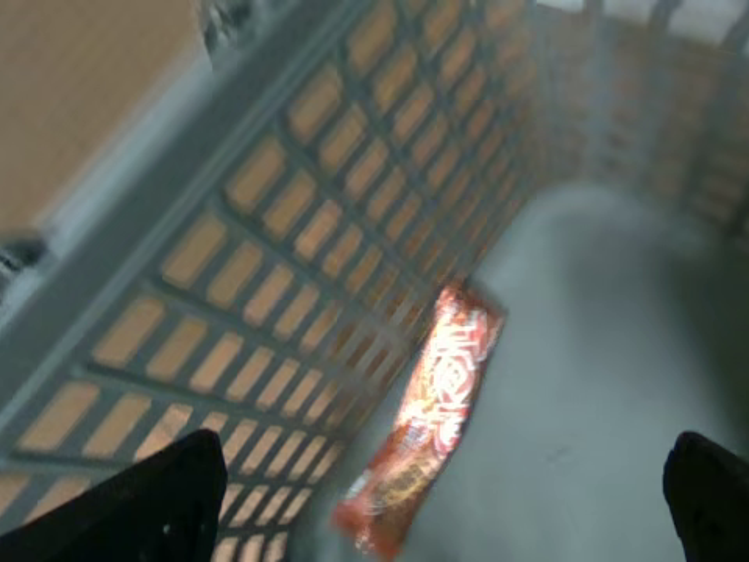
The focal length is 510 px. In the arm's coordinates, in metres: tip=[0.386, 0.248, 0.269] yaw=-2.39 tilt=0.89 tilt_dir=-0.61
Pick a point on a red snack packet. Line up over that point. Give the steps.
Red snack packet: at (376, 512)
Spot straight below the gripper: (534, 489)
Error right in the image ≈ -0.096 m
Error up in the image ≈ -0.014 m
Image right, in the arm's axes = (cos(yaw), sin(yaw)) = (cos(-2.39), sin(-2.39)) = (-0.731, -0.683)
Image up, in the arm's axes = (-sin(yaw), cos(yaw)) = (0.683, -0.731)
Move = error right × image right + error up × image up = -0.096 × (-0.731, -0.683) + (-0.014) × (0.683, -0.731) = (0.061, 0.076) m
New position = tip + move = (0.386, 0.248) + (0.061, 0.076) = (0.447, 0.324) m
Distance to move = √(0.061² + 0.076²) = 0.097 m
Lined up to begin with (within 0.02 m)? 0.097 ≥ 0.02, so no
